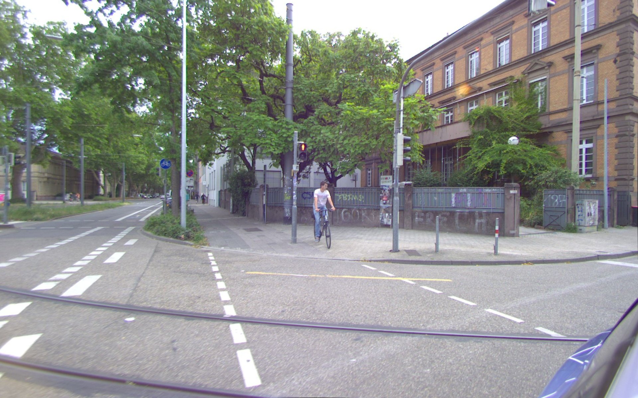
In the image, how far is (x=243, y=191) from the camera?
20.3 meters

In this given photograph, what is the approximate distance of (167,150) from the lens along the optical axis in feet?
47.5

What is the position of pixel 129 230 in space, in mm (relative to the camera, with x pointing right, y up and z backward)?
(-8443, -1524, -15011)

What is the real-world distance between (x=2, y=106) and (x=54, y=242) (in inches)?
1540

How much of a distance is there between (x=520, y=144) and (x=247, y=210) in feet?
55.4

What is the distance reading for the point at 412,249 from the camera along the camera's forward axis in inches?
368

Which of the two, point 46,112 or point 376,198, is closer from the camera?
point 376,198

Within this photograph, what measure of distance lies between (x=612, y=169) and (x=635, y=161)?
1026 millimetres

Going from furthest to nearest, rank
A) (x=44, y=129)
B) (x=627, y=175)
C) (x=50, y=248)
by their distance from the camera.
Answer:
1. (x=44, y=129)
2. (x=627, y=175)
3. (x=50, y=248)

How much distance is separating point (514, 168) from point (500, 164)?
2.94ft

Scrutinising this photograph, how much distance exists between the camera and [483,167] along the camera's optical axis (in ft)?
67.3

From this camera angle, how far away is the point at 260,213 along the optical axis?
670 inches

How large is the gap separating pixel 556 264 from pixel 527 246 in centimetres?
212

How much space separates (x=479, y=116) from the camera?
22909mm

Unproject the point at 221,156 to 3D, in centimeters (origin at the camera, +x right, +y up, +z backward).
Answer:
(-874, 348, -3079)

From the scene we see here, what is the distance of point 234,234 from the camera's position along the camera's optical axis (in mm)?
12520

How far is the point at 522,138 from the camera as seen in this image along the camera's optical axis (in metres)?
21.6

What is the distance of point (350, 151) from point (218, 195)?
91.9ft

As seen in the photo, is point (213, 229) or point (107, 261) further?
point (213, 229)

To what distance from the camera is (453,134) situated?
1014 inches

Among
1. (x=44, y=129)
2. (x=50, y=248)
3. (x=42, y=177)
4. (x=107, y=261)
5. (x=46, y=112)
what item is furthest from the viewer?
(x=42, y=177)

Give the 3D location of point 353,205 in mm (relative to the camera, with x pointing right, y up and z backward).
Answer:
(1779, -428, -15021)

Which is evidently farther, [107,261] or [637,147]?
[637,147]
